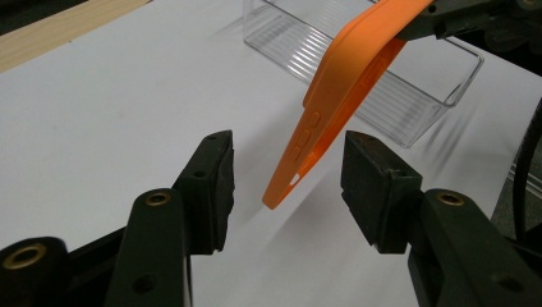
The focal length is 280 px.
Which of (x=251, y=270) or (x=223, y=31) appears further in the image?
(x=223, y=31)

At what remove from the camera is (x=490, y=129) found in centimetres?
33.5

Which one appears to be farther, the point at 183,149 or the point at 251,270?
the point at 183,149

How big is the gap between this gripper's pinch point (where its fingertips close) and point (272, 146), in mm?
180

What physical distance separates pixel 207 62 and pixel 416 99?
243 millimetres

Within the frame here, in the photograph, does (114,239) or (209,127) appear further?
(209,127)

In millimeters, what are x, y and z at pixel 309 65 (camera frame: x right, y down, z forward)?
(51, -111, 353)

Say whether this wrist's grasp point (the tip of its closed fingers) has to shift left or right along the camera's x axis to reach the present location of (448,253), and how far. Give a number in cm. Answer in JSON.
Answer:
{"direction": "right", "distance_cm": 2.7}

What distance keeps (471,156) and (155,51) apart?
1.304 feet

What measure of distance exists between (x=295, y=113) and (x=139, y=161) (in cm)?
17.3

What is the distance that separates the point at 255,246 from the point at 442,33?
0.198m

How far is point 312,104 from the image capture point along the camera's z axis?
11.2 centimetres

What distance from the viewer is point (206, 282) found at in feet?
0.722

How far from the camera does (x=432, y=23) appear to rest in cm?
11.7

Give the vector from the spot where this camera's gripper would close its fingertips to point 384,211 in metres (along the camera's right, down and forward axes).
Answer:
(0.023, 0.011, -0.032)

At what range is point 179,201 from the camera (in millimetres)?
72

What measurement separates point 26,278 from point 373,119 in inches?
12.79

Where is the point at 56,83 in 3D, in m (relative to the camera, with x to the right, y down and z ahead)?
(-0.239, -0.078, 0.308)

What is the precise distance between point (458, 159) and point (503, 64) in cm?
21.4

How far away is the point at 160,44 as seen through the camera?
1.168 ft

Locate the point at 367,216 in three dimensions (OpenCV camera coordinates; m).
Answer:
(0.032, 0.021, 0.089)

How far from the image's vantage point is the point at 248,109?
12.39 inches

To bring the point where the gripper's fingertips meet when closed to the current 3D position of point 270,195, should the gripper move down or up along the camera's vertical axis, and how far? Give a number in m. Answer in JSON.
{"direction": "down", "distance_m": 0.022}

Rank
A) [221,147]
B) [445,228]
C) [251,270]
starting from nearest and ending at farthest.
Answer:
[445,228] → [221,147] → [251,270]

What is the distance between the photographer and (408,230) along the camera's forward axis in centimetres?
8.1

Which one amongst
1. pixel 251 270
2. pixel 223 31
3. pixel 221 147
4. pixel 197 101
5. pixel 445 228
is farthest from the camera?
pixel 223 31

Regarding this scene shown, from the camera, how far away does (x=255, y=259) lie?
233mm
